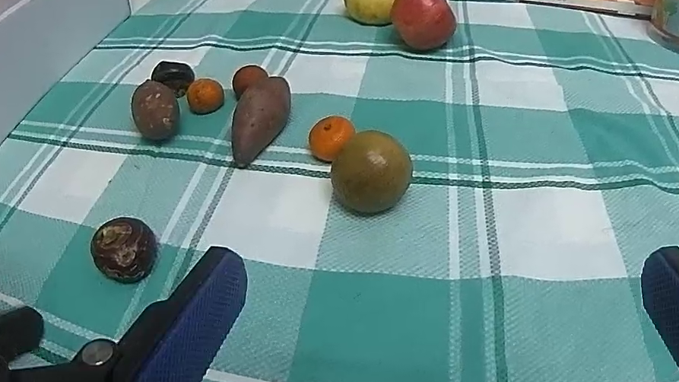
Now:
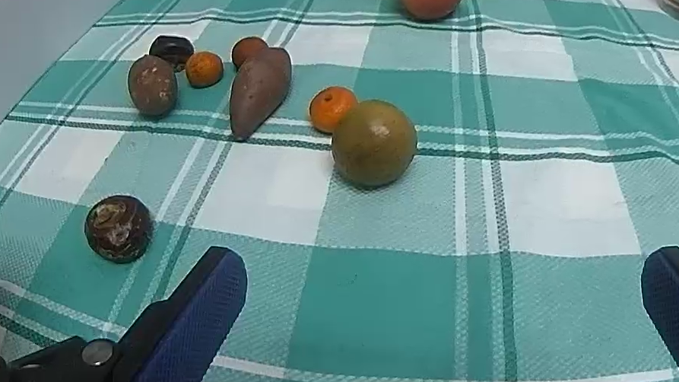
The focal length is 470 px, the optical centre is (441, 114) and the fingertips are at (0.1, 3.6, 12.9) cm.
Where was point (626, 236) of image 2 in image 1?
[612, 260]
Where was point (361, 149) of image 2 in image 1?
[360, 177]
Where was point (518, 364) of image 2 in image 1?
[510, 381]
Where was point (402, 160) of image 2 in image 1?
[398, 189]
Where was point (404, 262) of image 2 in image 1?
[401, 285]
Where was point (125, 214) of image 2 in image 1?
[131, 236]
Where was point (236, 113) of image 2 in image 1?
[238, 141]
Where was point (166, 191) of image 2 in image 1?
[170, 214]
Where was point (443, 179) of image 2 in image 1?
[438, 207]
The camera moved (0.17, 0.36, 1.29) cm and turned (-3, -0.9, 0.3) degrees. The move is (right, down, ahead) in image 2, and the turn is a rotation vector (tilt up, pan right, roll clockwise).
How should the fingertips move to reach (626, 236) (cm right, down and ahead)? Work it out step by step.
Match in image 1: (612, 260)
Lens distortion: too large to triangulate
Depth ≈ 24.8 cm
Right of the camera ≈ 10.6 cm
Down from the camera ≈ 7.0 cm
Offset = (right, down, depth) - fingertips = (10.6, 7.0, 24.8) - (0.1, 3.6, 12.9) = (10.5, 3.4, 11.9) cm
Between the fingers? no
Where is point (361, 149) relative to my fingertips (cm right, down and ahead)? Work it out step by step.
Match in image 1: (360, 177)
Lens distortion: small
Corrected for the turn = (360, 177) rotated by (3, 0.9, -0.3) degrees = (368, 152)
Disparity in x = 368 - 361 = 7 px, too small to triangulate
Depth ≈ 25.2 cm
Right of the camera = (x - centre x) * depth / focal length = (361 - 441) * 25.2 / 470 = -4.3 cm
Down from the camera = (y - centre y) * depth / focal length = (149 - 114) * 25.2 / 470 = 1.9 cm
Offset = (right, down, depth) - fingertips = (-4.3, 1.9, 25.2) - (0.1, 3.6, 12.9) = (-4.4, -1.7, 12.3) cm
Between the fingers? no
